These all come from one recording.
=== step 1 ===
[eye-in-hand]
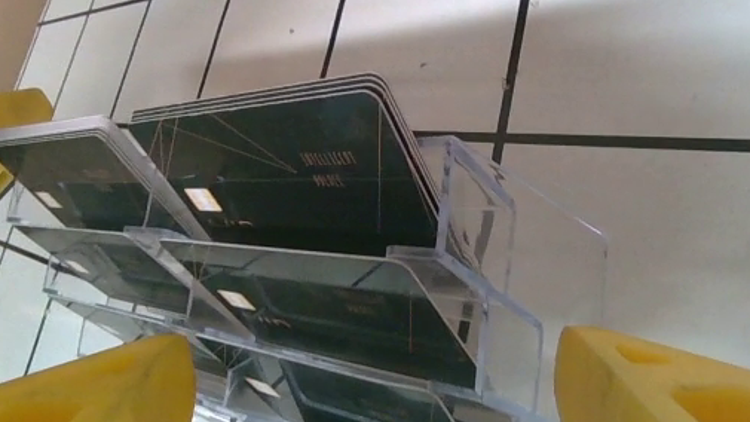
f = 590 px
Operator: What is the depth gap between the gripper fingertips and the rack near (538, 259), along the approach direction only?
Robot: Approx. 8.9 centimeters.
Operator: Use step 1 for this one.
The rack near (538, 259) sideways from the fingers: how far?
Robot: Right: 5.7 centimeters.
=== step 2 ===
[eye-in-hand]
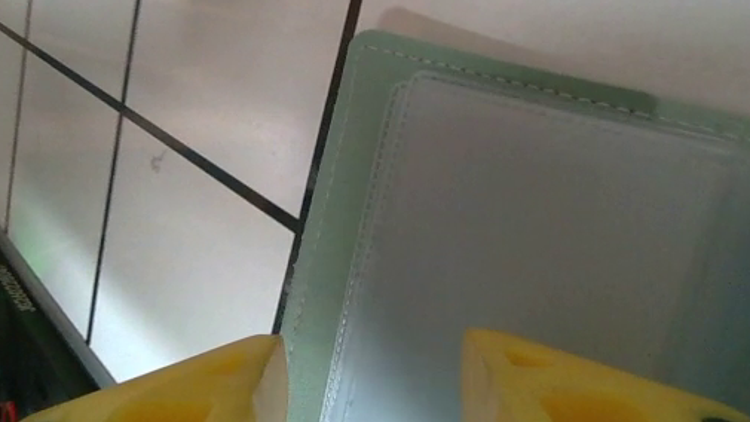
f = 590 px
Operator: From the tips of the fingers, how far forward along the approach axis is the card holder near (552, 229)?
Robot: Approx. 1.6 centimeters.
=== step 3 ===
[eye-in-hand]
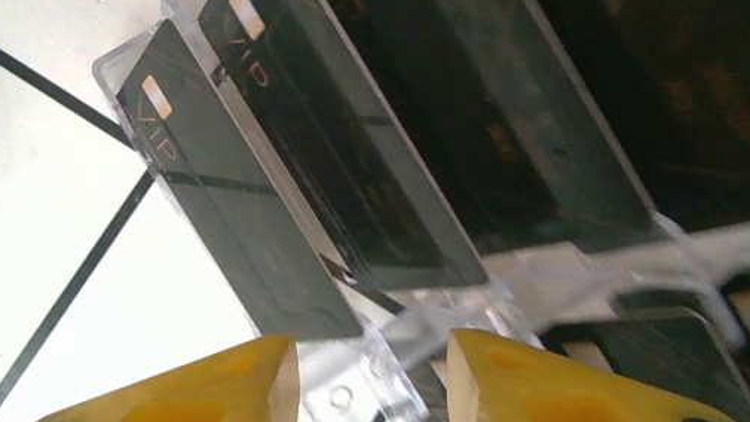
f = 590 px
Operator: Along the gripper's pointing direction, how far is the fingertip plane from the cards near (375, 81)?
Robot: Approx. 5.0 centimeters.
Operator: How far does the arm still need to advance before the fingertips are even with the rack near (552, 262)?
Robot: Approx. 2.6 centimeters.
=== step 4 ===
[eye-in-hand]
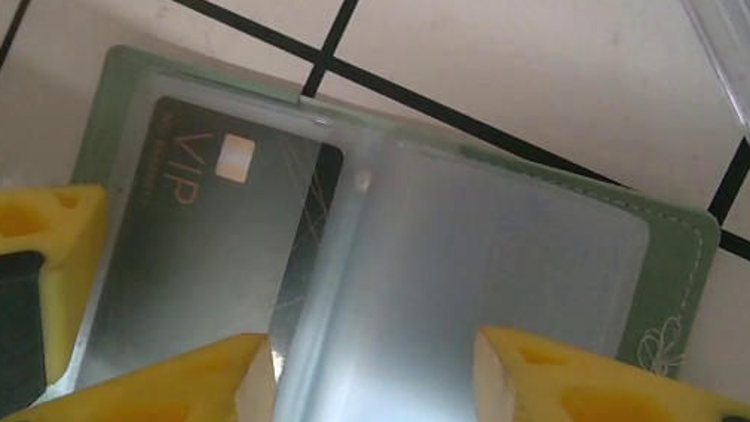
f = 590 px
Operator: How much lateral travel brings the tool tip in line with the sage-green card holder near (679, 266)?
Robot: Right: 6.9 centimeters.
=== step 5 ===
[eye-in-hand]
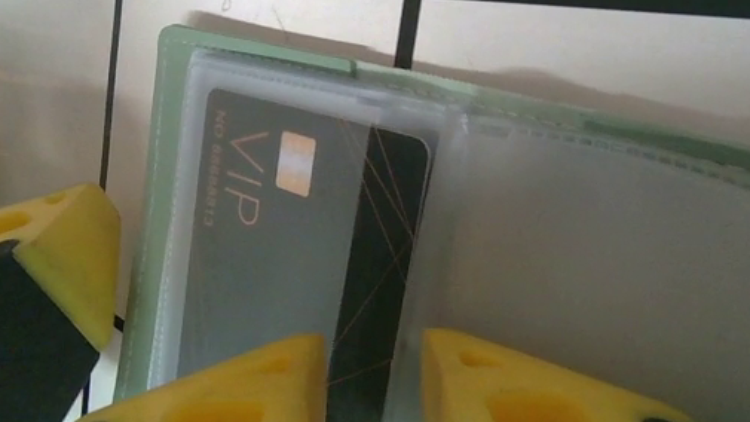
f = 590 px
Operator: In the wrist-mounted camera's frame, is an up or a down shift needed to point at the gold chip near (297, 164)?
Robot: Up.
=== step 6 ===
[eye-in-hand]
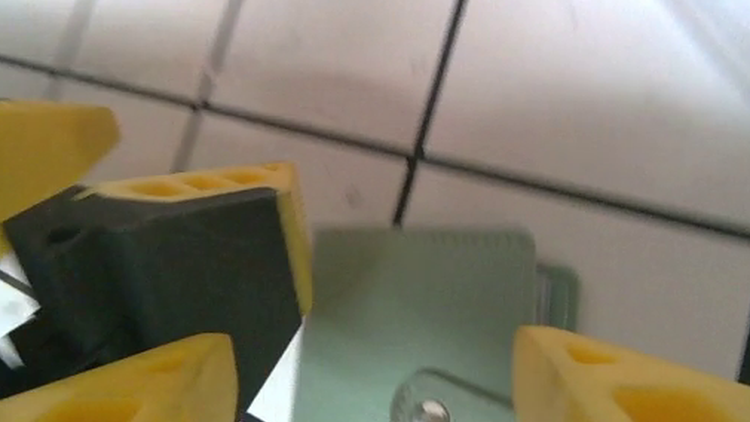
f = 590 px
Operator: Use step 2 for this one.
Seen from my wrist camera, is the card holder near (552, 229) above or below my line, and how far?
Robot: Up: 1.4 centimeters.
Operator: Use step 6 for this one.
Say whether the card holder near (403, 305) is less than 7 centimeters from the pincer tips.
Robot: No.
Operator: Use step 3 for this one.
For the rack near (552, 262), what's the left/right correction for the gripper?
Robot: Right: 3.6 centimeters.
